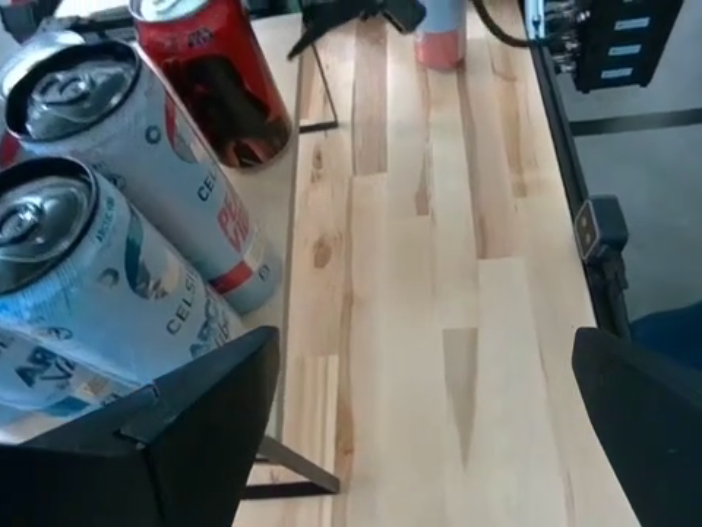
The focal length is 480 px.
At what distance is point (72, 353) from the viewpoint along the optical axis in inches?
6.75

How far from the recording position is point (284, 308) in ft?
0.997

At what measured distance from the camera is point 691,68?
1.568 meters

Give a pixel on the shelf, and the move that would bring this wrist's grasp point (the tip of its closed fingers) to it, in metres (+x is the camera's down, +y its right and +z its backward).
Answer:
(421,425), offset (0.113, 0.040, -0.277)

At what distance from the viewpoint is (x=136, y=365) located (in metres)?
0.186

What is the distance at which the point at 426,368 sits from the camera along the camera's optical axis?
0.408 metres

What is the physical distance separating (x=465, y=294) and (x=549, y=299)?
75mm

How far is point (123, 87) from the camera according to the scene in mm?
185

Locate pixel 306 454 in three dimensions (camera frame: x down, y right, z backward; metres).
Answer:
(0.158, -0.036, -0.393)

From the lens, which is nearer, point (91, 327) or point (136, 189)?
point (91, 327)

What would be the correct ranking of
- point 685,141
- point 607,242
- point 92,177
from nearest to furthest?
1. point 92,177
2. point 607,242
3. point 685,141

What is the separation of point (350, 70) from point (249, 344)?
0.599 metres

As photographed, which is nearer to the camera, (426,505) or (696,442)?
(696,442)

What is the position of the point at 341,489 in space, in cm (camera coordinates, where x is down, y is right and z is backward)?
(17.9, -0.7, -37.3)

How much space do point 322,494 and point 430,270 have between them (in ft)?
0.715

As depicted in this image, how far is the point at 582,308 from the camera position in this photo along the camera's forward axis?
403 mm

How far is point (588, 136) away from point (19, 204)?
5.453 feet

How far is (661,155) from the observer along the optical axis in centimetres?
141.3
